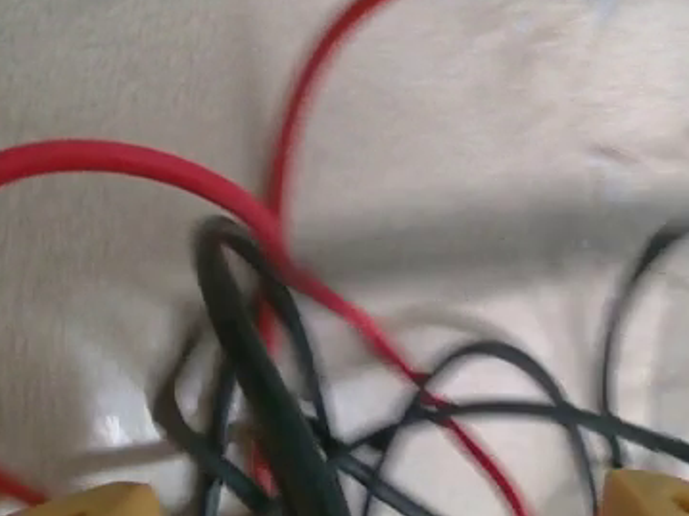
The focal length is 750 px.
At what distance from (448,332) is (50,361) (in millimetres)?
70

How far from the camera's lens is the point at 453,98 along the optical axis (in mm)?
124

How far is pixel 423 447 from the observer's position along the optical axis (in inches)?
5.65

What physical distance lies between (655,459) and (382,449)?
0.310 feet

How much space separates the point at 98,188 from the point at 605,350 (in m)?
0.12

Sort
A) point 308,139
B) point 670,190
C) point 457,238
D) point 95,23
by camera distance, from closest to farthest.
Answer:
point 95,23 < point 308,139 < point 457,238 < point 670,190

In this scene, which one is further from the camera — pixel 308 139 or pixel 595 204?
pixel 595 204

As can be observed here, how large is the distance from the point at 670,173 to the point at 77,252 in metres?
0.13

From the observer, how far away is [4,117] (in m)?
0.09

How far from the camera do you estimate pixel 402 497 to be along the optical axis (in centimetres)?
14.2

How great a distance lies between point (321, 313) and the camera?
121mm

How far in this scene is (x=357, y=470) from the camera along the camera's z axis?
134 mm

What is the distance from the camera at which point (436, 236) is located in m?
0.13

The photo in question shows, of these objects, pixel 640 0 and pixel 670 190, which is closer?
pixel 640 0

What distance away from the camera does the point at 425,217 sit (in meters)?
0.13

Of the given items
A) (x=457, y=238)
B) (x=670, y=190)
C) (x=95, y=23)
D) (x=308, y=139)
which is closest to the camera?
(x=95, y=23)

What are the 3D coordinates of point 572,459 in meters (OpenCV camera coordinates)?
(0.053, 0.047, 0.173)

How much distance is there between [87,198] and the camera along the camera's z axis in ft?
0.32

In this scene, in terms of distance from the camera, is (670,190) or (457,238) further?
(670,190)

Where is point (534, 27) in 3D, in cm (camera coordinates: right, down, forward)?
(3.4, -4.1, 13.0)

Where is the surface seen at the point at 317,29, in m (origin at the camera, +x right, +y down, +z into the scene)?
(-0.004, -0.033, 0.107)

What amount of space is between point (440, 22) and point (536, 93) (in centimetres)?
2.6

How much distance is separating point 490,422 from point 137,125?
9.4 centimetres
